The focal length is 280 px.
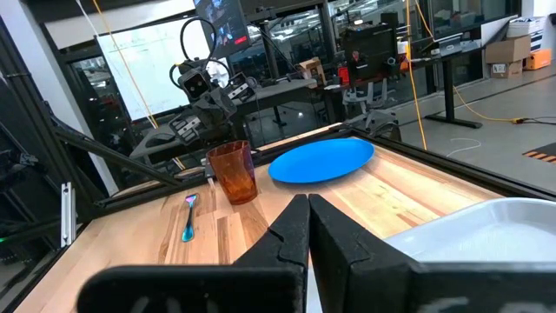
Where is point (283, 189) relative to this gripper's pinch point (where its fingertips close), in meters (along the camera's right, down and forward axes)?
(-0.009, 0.051, 0.491)

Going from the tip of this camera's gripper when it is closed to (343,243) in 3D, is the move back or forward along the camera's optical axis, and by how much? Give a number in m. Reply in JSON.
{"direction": "back", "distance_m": 0.042}

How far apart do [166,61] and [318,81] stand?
177.2cm

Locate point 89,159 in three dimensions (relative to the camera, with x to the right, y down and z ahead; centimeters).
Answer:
(-226.6, 3.4, 327.1)

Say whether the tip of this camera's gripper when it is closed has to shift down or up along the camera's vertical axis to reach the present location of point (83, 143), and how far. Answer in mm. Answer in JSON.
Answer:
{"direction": "up", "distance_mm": 48}

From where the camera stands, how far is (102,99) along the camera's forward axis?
3325 mm

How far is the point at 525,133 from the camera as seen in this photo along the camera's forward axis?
96.43 inches

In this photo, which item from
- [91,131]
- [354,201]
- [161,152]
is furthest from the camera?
[91,131]

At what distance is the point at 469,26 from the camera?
375.5 centimetres

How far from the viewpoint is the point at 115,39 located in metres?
3.045

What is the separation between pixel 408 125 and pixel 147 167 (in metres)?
3.316

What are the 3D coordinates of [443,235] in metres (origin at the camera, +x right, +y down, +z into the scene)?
(0.193, 0.095, 0.336)

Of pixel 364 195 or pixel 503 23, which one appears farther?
pixel 503 23

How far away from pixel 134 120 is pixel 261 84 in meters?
2.350

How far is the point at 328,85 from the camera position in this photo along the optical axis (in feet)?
8.508

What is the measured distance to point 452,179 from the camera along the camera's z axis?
466 mm

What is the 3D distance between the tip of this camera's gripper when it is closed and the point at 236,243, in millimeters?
374

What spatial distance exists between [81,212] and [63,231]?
0.076 meters

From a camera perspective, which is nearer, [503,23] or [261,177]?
[261,177]

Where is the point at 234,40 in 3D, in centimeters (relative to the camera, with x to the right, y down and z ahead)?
(-20.9, -49.7, 119.9)

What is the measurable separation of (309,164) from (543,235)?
1.432 ft

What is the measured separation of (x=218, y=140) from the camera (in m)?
0.712

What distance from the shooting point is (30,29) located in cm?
289.3

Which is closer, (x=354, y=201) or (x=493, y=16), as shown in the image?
(x=354, y=201)

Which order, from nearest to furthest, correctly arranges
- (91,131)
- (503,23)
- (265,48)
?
(265,48)
(91,131)
(503,23)

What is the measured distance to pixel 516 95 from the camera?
3.325 metres

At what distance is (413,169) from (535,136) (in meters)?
2.605
